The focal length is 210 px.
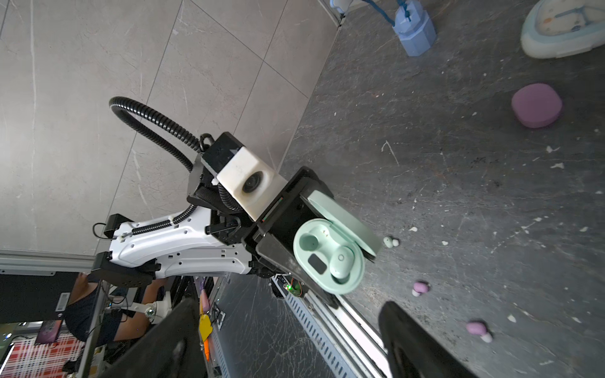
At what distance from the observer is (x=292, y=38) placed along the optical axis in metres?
0.730

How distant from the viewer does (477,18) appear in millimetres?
409

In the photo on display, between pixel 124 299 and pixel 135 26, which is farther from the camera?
pixel 124 299

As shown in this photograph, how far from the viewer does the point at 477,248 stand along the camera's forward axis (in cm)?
32.7

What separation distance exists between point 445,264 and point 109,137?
2.632ft

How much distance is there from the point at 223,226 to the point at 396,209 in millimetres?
337

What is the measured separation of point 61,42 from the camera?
465 mm

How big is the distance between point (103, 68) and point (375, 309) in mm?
797

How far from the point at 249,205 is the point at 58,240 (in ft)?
2.393

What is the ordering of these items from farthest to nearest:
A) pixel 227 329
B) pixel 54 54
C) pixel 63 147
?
1. pixel 227 329
2. pixel 63 147
3. pixel 54 54

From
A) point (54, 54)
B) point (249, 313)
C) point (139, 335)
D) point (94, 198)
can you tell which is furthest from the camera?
point (139, 335)

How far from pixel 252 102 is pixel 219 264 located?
510mm

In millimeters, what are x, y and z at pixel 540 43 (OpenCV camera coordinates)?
(367, -201, 311)

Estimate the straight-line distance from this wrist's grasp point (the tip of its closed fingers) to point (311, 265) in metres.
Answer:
0.069

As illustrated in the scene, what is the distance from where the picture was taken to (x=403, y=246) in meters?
0.404

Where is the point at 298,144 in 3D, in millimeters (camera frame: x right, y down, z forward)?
(28, -146, 732)

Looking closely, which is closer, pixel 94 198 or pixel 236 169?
pixel 236 169

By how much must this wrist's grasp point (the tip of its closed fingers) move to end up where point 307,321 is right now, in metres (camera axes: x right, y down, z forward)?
(0.045, 0.251, 0.422)

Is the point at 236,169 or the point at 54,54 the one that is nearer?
the point at 236,169

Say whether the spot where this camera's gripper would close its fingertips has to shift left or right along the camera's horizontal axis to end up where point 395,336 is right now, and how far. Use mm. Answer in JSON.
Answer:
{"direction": "right", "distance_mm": 42}

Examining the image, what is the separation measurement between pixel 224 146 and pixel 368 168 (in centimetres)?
41.7

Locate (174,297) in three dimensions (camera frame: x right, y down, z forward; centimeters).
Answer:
(-64.7, 56.9, 119.0)

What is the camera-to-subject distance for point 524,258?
0.948 ft

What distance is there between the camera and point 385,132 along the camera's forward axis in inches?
19.53

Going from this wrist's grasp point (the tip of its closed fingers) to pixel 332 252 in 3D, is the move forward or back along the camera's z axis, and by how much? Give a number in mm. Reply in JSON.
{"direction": "forward", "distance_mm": 65}

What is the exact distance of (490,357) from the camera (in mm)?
289

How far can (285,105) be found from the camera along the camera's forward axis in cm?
79.6
